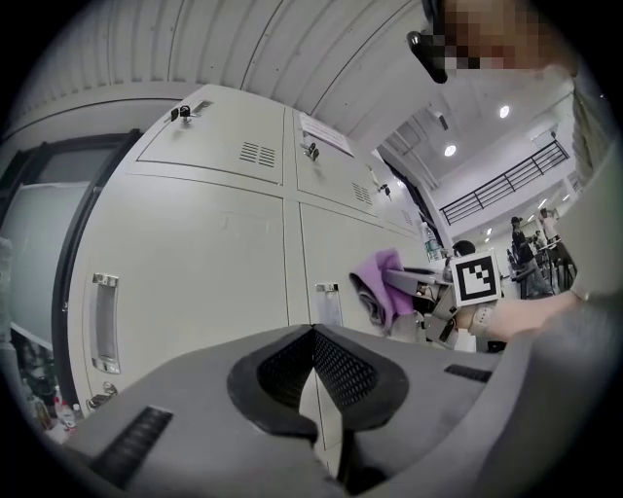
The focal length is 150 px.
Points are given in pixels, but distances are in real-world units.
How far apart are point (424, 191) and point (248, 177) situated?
233.78 inches

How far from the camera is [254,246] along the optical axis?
7.44 inches

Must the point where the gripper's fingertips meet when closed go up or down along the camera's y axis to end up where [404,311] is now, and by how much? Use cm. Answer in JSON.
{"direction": "down", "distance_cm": 5.8}

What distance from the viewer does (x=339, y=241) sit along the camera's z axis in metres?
0.275

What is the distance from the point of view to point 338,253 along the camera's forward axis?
263mm

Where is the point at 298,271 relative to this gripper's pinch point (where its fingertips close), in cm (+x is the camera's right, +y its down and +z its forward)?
(-2.7, -2.1, 9.9)

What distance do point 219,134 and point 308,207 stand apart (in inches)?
9.44

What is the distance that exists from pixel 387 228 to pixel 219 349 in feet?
1.501

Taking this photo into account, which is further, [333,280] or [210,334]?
[333,280]

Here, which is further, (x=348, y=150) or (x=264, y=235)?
(x=348, y=150)

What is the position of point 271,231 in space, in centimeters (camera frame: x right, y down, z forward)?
(-6.0, -2.7, 21.0)

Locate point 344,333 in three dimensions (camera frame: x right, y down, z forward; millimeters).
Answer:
(22, 58, 92)

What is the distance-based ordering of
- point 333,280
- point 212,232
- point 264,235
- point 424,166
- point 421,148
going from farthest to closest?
1. point 424,166
2. point 421,148
3. point 333,280
4. point 264,235
5. point 212,232

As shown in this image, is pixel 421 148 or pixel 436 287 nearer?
pixel 436 287

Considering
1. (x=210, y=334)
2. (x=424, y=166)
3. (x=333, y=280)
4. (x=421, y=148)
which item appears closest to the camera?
(x=210, y=334)

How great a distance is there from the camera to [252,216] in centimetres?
20.3

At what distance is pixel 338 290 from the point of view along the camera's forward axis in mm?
233

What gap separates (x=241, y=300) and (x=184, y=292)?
66 millimetres

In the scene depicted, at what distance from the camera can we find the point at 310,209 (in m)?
0.267

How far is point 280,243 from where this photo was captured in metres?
0.211

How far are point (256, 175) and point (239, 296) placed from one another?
0.654 ft

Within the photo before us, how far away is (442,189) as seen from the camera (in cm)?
398.8

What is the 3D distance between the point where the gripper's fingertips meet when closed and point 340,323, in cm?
12.5

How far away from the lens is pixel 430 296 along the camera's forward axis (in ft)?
0.612

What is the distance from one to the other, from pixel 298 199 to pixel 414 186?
580.5 centimetres

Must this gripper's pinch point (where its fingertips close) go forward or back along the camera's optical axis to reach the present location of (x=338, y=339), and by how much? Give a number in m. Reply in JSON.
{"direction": "back", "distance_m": 0.028}

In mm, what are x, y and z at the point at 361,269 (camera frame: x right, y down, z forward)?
(91, 38, 259)
